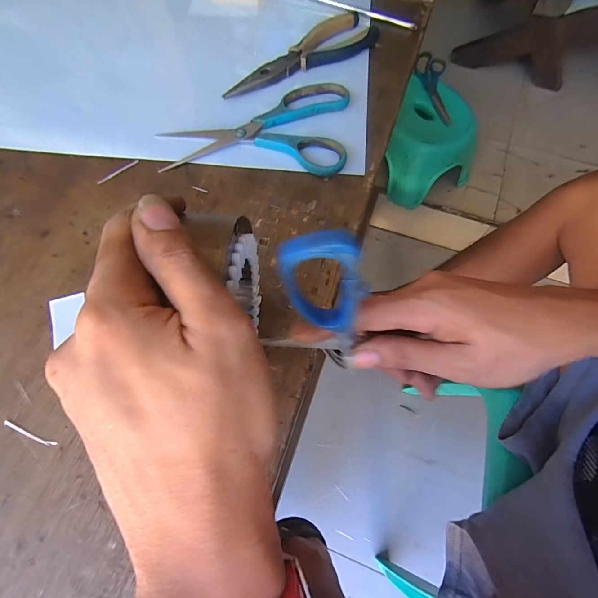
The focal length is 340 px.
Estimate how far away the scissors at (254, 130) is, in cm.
34.8
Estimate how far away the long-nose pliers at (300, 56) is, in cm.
37.9
